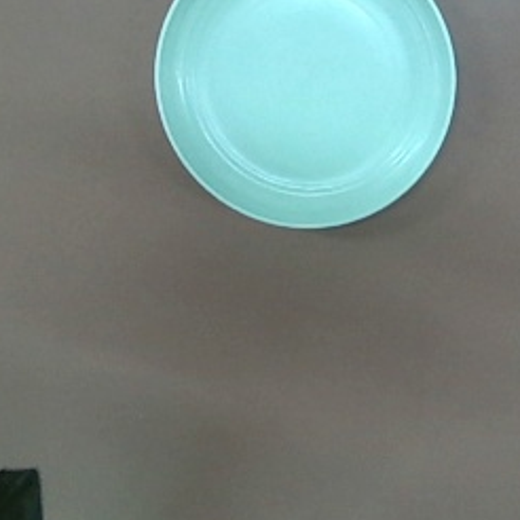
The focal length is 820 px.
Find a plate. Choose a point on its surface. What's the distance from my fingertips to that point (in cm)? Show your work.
Where the fingertips would meet: pixel (286, 486), depth ≈ 16.4 cm
Plate: pixel (305, 51), depth ≈ 55.0 cm
Forward = object depth - fingertip depth = 55.0 - 16.4 = 38.6 cm
Right of the fingertips ≈ -1.2 cm
Down from the fingertips ≈ -14.6 cm
Straight-line distance = √(forward² + right² + down²) = √(38.6² + (-1.2)² + (-14.6)²) = 41.3 cm
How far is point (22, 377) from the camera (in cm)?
62.5
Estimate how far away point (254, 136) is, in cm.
56.3
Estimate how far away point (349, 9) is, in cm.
54.1
